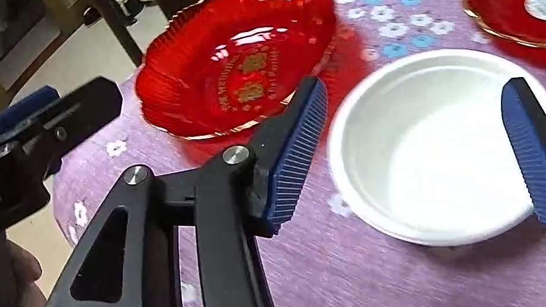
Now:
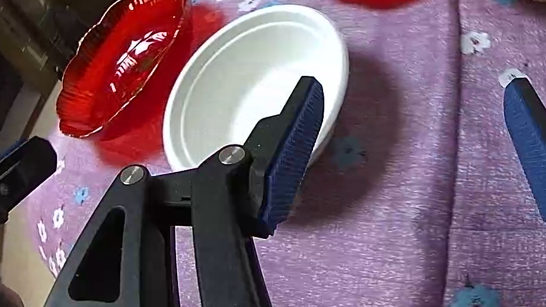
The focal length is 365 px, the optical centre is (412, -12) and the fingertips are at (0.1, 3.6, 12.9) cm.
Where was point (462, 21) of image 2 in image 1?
out of view
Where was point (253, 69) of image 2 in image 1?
[420, 107]
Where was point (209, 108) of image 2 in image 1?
[368, 139]
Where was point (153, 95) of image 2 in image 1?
[268, 102]
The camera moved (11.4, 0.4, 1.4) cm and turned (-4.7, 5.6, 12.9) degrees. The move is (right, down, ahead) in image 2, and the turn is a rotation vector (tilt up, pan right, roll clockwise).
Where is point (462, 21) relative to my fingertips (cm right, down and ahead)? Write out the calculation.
In image 1: out of view, so can't triangulate
Estimated depth ≈ 24.6 cm
Right of the camera = (x - centre x) * depth / focal length = (462 - 412) * 24.6 / 365 = 3.4 cm
Down from the camera = (y - centre y) * depth / focal length = (21 - (-12)) * 24.6 / 365 = 2.2 cm
Offset = (right, down, depth) - fingertips = (3.4, 2.2, 24.6) - (0.1, 3.6, 12.9) = (3.3, -1.4, 11.7) cm
If I closed now, would that point be between the fingertips? no
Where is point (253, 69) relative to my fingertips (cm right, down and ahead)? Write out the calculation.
In image 1: (420, 107)
Lens distortion: too large to triangulate
Estimated depth ≈ 24.6 cm
Right of the camera ≈ -11.7 cm
Down from the camera ≈ 6.0 cm
Offset = (right, down, depth) - fingertips = (-11.7, 6.0, 24.6) - (0.1, 3.6, 12.9) = (-11.8, 2.4, 11.7) cm
If I closed now, would that point be between the fingertips? no
